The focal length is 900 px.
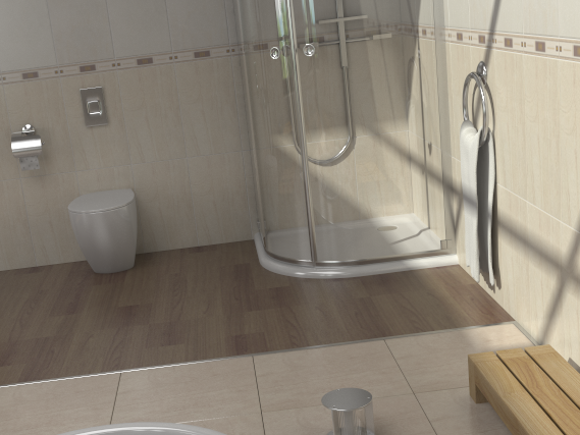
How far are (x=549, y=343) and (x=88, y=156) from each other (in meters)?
2.73

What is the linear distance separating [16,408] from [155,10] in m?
2.38

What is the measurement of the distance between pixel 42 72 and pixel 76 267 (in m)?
1.05

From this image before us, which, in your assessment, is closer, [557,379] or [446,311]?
[557,379]

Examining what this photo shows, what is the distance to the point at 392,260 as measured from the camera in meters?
4.23

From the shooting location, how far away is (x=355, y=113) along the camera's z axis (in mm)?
4058

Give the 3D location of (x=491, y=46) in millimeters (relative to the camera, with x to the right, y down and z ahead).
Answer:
(735, -624, 3401)

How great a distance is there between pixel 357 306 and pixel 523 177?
0.95 meters

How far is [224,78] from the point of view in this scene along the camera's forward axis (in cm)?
483

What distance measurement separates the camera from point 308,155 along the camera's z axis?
414 centimetres

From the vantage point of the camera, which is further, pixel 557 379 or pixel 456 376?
pixel 456 376

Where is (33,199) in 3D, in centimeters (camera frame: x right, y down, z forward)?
(-140, -10, 487)

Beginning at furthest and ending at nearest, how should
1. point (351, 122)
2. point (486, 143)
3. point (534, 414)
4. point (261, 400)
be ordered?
1. point (351, 122)
2. point (486, 143)
3. point (261, 400)
4. point (534, 414)

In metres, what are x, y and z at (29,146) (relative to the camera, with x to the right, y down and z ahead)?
(-1.36, -0.37, 4.66)

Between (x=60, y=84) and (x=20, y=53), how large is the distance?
253 mm

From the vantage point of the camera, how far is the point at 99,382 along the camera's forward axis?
3273 millimetres

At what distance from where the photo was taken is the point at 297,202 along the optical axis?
13.9 feet

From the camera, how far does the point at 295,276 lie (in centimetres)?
430

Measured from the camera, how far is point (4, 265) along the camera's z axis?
494 cm

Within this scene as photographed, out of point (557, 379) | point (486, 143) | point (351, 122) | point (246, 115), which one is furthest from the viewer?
point (246, 115)

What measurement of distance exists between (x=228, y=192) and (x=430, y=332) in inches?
72.9

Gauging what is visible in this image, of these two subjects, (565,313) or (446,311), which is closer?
(565,313)

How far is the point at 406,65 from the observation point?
4032mm
